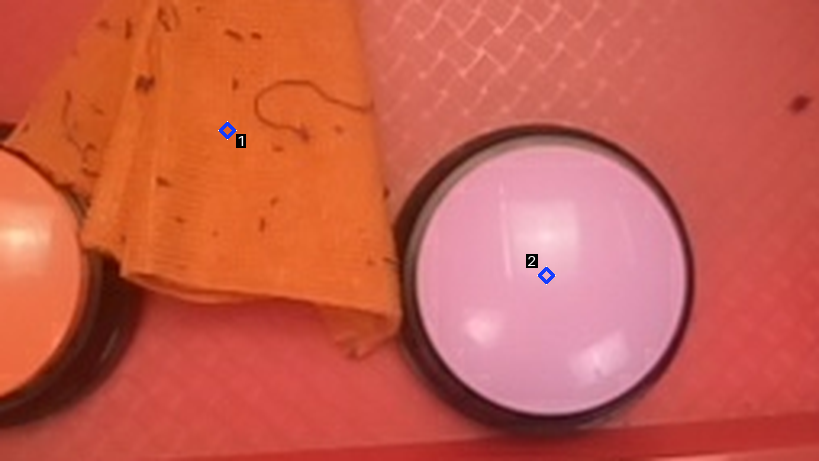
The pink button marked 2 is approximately 7.3 cm in width.
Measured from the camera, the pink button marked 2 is 26.8 cm away.
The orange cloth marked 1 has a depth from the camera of 27.9 cm.
